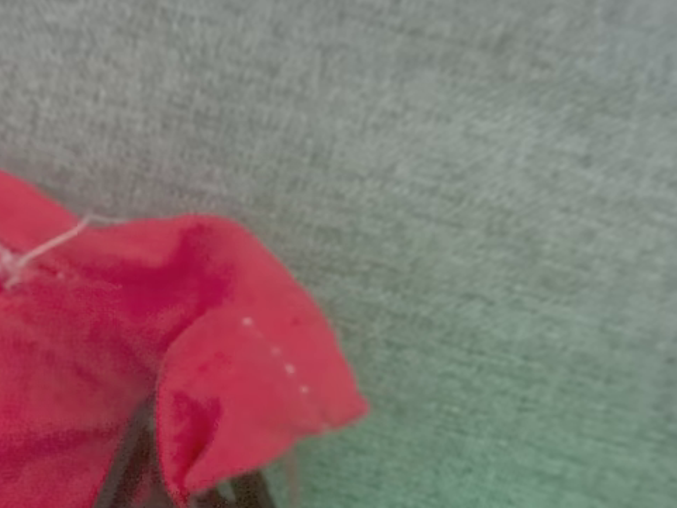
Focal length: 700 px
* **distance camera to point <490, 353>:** 3.9 in
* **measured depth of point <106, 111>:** 3.6 in
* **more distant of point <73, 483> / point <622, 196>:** Point <622, 196>
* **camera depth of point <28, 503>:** 3.2 in
